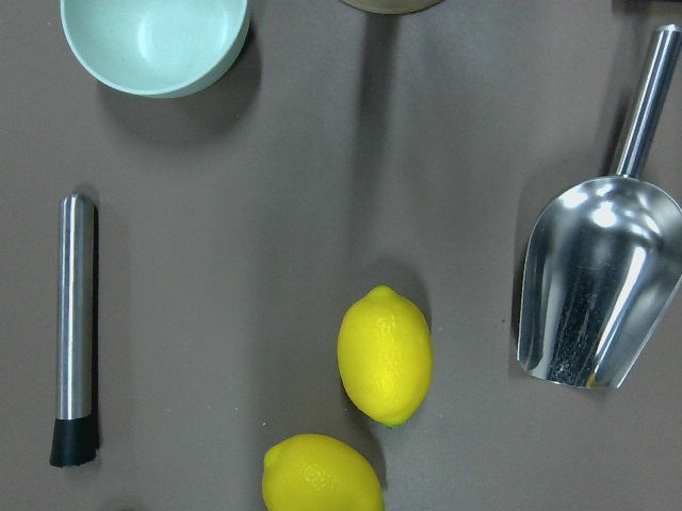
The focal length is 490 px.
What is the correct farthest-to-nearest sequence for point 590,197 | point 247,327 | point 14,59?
point 14,59, point 247,327, point 590,197

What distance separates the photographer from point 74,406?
373 mm

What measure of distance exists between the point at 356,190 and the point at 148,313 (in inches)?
7.53

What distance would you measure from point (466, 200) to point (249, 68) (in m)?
0.195

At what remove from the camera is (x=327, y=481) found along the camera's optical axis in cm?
31.8

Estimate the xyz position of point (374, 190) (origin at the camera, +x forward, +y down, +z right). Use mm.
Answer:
(371, -48, 24)

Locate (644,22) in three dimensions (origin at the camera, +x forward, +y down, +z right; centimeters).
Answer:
(34.9, -16.5, 21.5)

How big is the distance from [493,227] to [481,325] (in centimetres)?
7.2

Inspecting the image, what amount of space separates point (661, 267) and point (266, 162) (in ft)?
0.923

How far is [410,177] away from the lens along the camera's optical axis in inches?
14.48

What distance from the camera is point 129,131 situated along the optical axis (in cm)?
39.5

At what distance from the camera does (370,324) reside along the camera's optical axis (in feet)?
1.038

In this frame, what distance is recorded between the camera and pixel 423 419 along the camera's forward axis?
0.366 meters

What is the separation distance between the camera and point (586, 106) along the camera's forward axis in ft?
1.160

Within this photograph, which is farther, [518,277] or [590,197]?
[518,277]

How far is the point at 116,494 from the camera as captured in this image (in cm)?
39.3

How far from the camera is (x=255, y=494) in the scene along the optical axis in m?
0.380

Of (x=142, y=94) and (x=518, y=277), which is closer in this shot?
(x=142, y=94)

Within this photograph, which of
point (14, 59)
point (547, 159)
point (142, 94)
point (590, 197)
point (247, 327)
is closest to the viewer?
point (590, 197)

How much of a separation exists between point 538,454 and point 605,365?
82 millimetres

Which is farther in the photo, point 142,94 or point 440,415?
point 440,415

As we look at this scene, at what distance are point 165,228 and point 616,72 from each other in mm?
355

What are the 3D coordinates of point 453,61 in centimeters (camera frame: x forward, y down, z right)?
(36.5, -14.3, 8.2)
